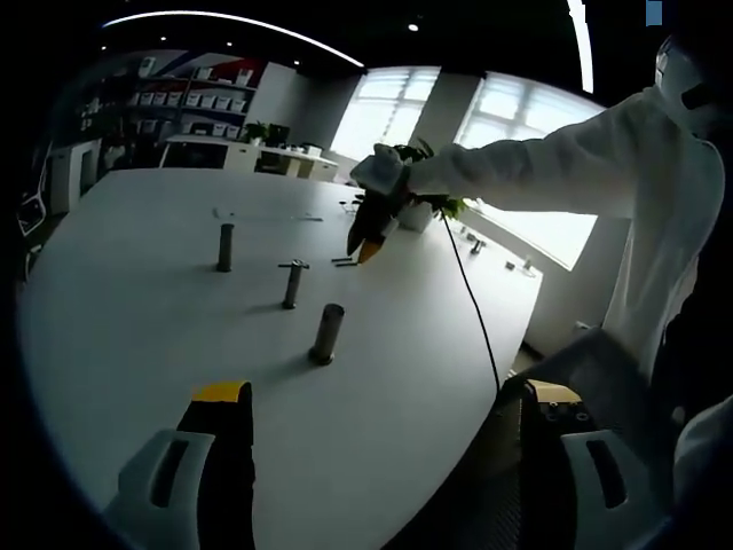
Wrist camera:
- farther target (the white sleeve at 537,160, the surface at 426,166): surface at 426,166
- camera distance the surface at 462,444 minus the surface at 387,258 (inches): -15
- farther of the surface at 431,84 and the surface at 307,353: surface at 431,84
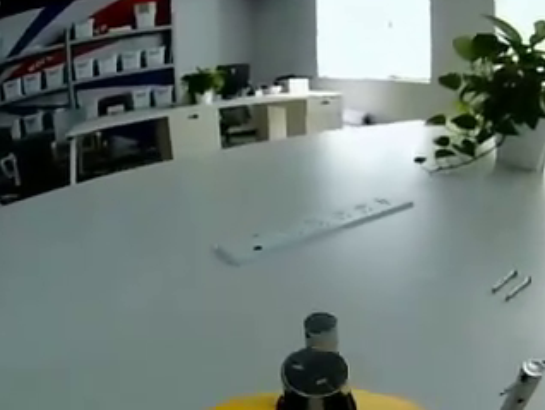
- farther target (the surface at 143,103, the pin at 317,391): surface at 143,103
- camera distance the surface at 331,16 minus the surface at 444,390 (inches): 148
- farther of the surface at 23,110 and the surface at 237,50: surface at 237,50
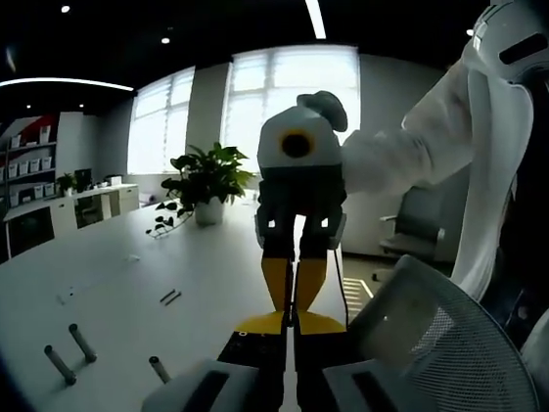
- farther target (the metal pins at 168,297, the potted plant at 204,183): potted plant
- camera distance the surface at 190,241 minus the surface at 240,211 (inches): -19
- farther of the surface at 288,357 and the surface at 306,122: surface at 288,357
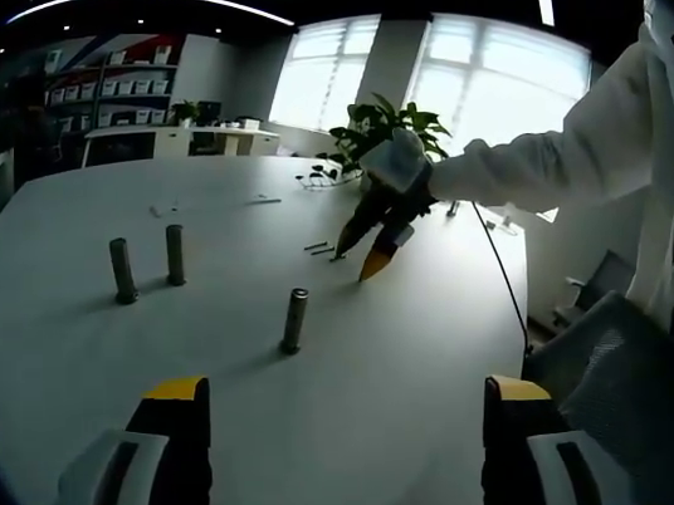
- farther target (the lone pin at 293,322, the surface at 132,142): surface at 132,142
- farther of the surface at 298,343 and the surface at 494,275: surface at 494,275
